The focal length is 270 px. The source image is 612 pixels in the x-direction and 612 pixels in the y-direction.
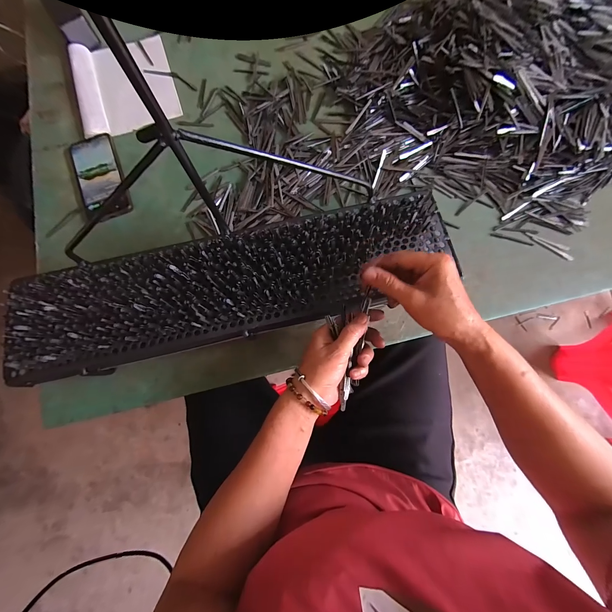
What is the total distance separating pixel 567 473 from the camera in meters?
0.262

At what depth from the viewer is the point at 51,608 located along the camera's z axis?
880mm

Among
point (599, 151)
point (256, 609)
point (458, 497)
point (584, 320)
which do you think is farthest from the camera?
point (584, 320)

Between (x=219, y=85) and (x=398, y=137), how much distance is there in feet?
1.162

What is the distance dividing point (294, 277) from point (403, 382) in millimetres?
263

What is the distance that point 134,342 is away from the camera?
348 millimetres

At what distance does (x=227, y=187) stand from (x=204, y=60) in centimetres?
29.4

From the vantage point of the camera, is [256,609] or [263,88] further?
[263,88]

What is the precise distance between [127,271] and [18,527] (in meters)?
1.300

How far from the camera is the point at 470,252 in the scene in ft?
1.437

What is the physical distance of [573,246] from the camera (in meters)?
0.437

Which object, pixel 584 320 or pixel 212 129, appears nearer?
pixel 212 129

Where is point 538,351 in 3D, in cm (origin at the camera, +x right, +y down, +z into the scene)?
(87.8, 17.3, 102.4)

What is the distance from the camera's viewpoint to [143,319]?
1.108 feet

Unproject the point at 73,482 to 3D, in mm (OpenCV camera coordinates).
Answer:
(-793, 602, 924)

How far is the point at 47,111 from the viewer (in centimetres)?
50.3

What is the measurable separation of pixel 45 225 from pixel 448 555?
69.2cm

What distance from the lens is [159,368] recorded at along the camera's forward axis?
0.401 meters

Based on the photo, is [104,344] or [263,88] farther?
[263,88]

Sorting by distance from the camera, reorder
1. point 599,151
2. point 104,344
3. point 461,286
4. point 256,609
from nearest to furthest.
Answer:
1. point 256,609
2. point 461,286
3. point 104,344
4. point 599,151

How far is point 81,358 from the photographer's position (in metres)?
0.345

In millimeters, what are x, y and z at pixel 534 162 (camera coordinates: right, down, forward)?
(380, -238, 450)

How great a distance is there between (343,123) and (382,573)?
60.4 centimetres
